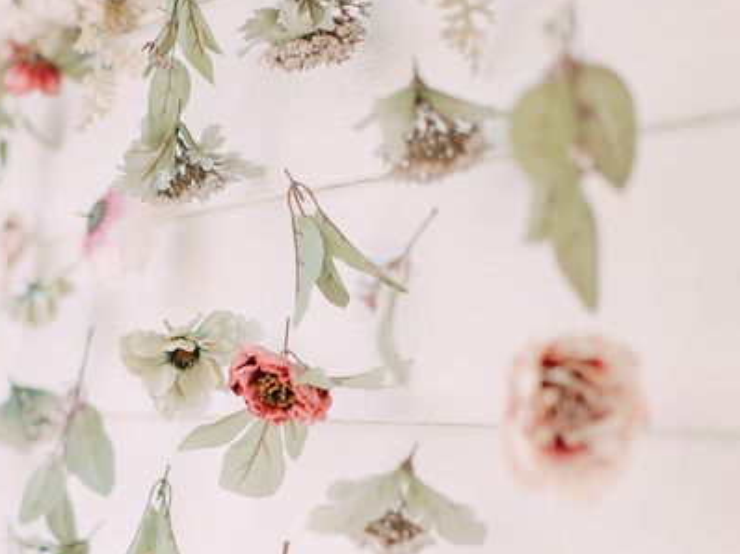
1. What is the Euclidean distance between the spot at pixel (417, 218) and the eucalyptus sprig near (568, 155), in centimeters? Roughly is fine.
20 cm
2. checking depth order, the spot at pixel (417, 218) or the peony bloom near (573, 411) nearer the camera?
the peony bloom near (573, 411)
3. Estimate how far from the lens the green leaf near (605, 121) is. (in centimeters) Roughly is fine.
98 cm
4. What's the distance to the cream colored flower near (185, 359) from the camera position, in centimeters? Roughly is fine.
123 cm
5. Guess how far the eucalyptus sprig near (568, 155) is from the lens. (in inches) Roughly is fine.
38 in
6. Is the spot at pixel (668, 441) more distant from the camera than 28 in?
yes
